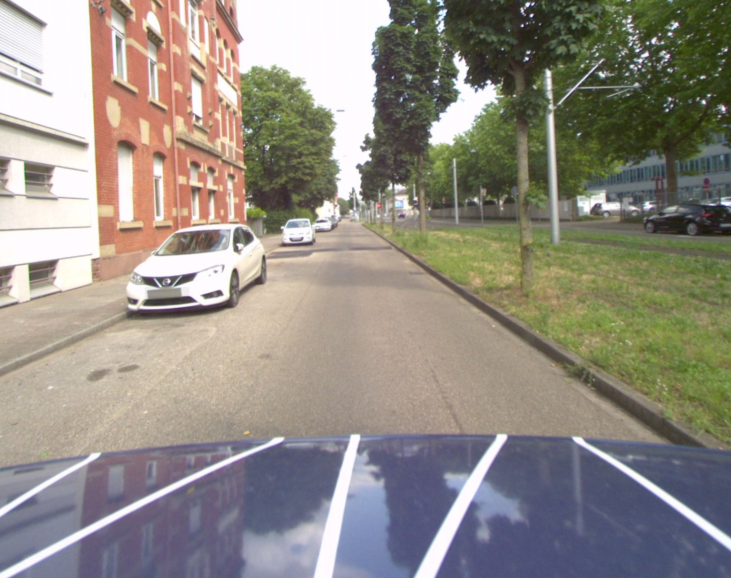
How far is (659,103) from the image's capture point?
2335 cm

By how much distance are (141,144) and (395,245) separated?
1162cm

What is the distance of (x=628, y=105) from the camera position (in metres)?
24.2

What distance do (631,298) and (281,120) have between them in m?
36.0

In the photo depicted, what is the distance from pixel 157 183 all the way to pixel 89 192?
479 cm

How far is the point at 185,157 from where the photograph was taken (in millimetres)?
15917

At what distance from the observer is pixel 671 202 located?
27.8 meters

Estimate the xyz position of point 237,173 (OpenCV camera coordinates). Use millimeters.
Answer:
(-7427, -6661, 24125)

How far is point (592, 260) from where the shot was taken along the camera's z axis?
12215 mm

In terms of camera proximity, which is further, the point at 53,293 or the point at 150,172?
the point at 150,172

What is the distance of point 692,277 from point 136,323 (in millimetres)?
10305

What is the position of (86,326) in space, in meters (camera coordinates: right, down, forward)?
(-4.58, 0.59, 7.18)

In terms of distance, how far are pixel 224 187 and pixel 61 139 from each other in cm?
1272

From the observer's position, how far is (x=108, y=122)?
11.0m

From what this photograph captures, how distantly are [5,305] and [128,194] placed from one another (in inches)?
215

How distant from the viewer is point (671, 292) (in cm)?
764

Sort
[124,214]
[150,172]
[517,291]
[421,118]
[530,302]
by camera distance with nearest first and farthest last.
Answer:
[530,302]
[517,291]
[124,214]
[150,172]
[421,118]

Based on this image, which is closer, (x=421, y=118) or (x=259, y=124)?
(x=421, y=118)

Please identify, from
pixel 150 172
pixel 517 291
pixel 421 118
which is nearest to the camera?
pixel 517 291

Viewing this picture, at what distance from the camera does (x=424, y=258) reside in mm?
14605

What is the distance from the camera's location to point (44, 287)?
9288 mm

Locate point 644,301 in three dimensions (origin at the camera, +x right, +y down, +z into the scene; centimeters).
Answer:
(440, 15, 708)

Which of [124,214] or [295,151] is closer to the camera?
[124,214]
